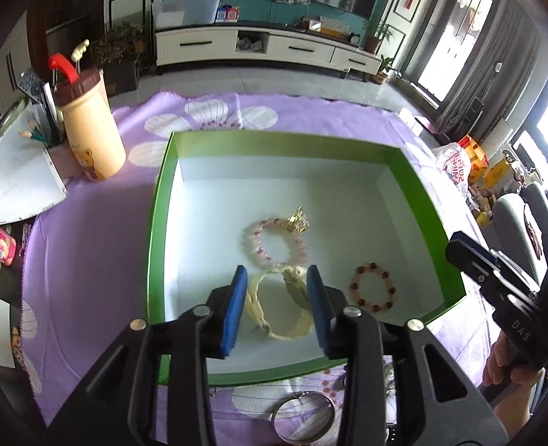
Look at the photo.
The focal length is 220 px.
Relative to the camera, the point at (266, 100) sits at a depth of 36.2 centimetres.
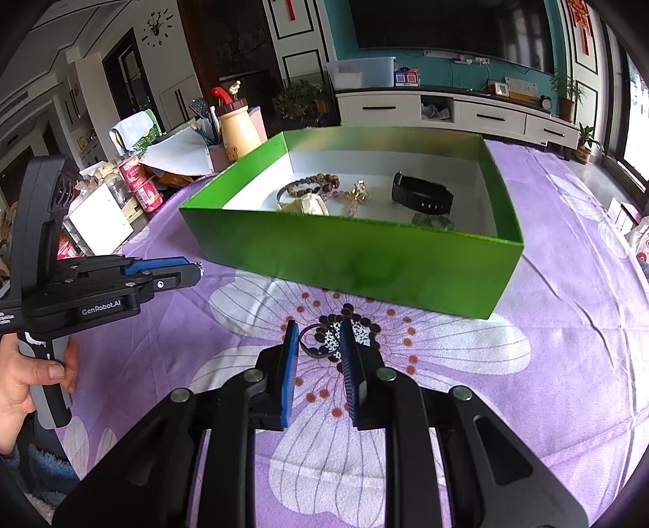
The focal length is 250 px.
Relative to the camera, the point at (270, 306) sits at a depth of 20.1 centimetres.
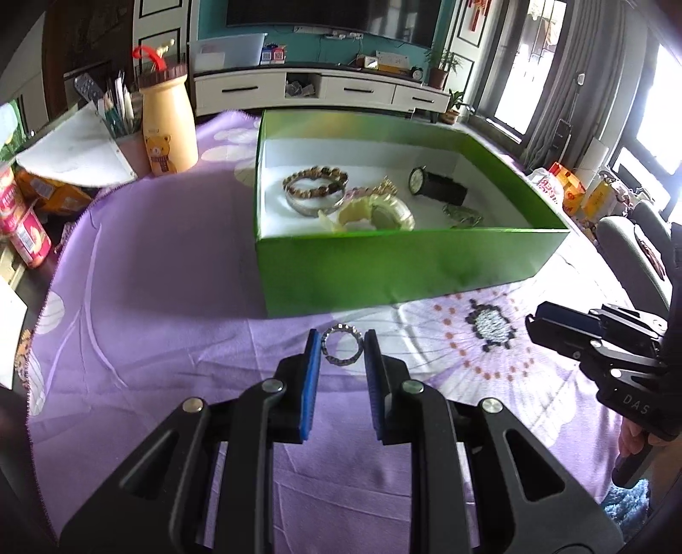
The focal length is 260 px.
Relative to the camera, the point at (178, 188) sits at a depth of 24.5 centimetres.
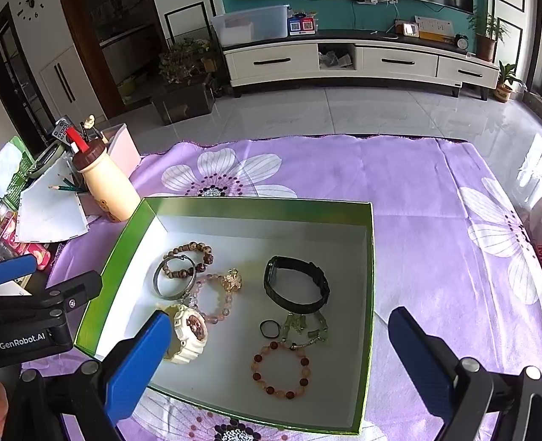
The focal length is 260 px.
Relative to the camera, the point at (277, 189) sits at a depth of 38.4 centimetres.
